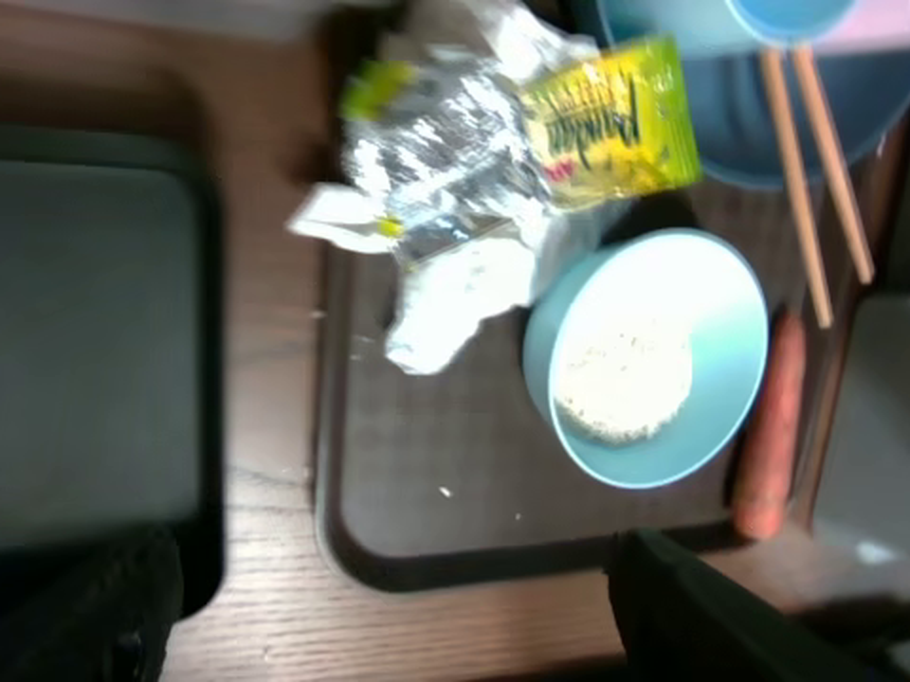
In the wrist camera view, aligning the jaws with the silver wrapper takes a move of 2.8 cm right and 4.7 cm up.
Distance from the fingertips to the orange carrot: 33.6 cm.
In the left-right direction, the brown tray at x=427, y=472 is displaced from the claw by 1.7 cm right.
The lateral correction needed for the white tissue is to the right.
For the fingertips to be even with the silver wrapper, the arm must advance 17.5 cm.
The fingertips would draw level with the brown tray after a forward move of 17.7 cm.
The forward distance from the fingertips along the approach axis to the white tissue is 18.1 cm.
